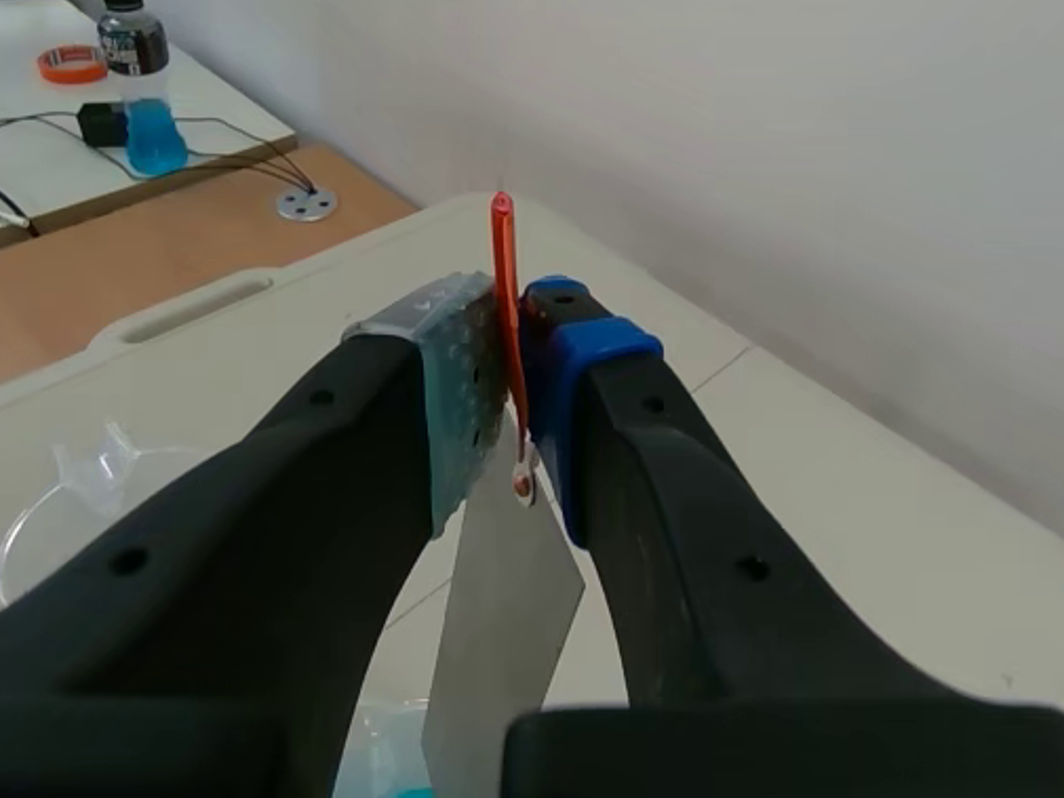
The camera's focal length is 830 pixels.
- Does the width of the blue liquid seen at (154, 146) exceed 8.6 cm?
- Nope.
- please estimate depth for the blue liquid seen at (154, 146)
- Around 101 cm.
